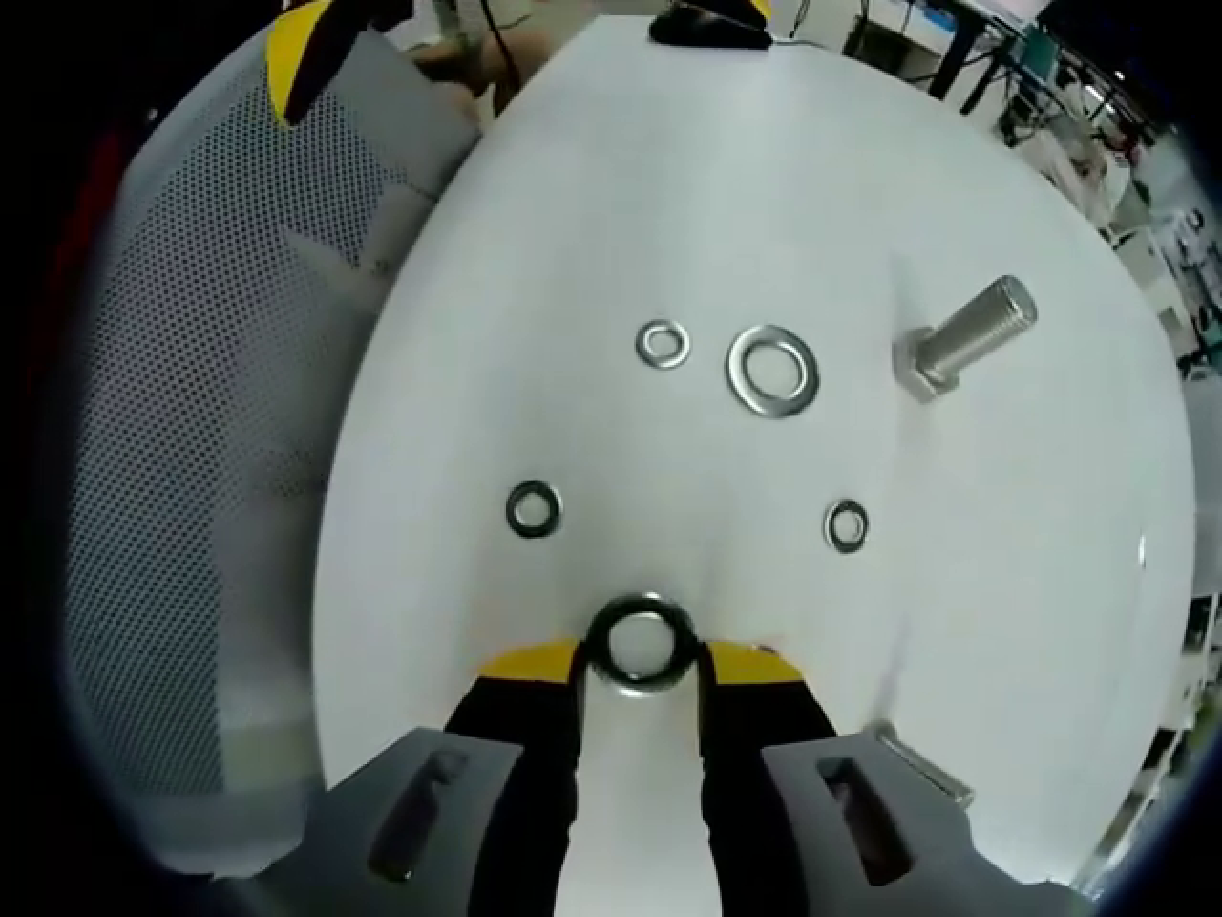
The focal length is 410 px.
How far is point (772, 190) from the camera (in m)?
0.15
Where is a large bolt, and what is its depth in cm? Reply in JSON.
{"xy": [930, 358], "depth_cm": 12.0}
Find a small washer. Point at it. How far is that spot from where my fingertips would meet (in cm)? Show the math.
Where the fingertips would meet: at (636, 654), depth ≈ 12.5 cm
Small washer: at (663, 362), depth ≈ 14.0 cm
Forward = object depth - fingertip depth = 14.0 - 12.5 = 1.5 cm
Right of the fingertips ≈ 1.0 cm
Down from the fingertips ≈ -9.9 cm
Straight-line distance = sqrt(forward^2 + right^2 + down^2) = sqrt(1.5^2 + 1.0^2 + (-9.9)^2) = 10.1 cm
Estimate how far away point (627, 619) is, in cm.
12.5
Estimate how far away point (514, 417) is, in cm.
13.8
